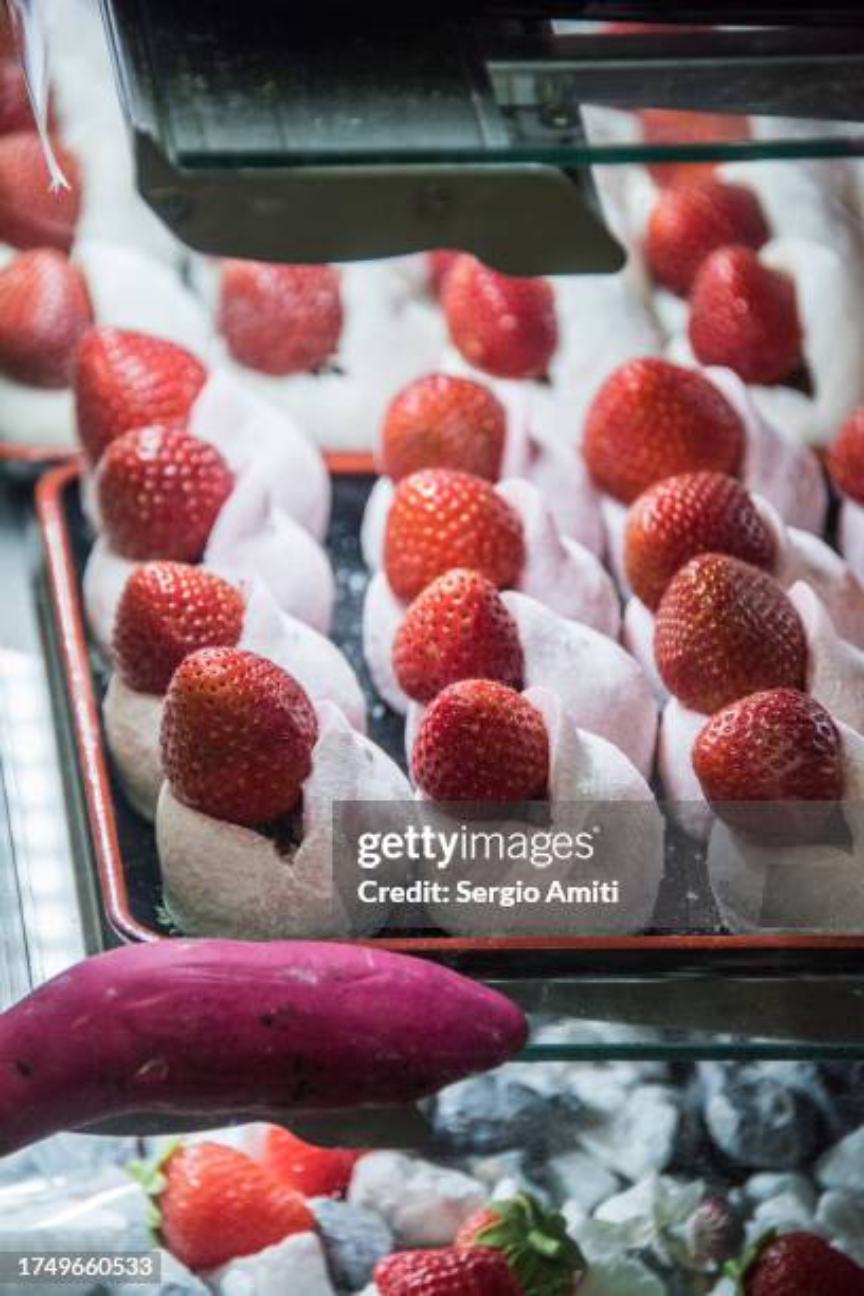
I want to know how far the red strawberry at 236,735 is from the camera.
Answer: Its depth is about 67.6 cm.
How far off is the point at 621,475 from whoever took this picture?
Answer: The point at 621,475 sits about 80.1 cm away.
how far away is the point at 505,873 from the camera in this shot
Answer: Around 66.2 cm.
Please tell me the depth of the point at 564,1047 as seen from the camera.
Answer: Around 66.5 cm.
How much distance separates the camera from the point at 850,123?
Answer: Its depth is about 64.6 cm.
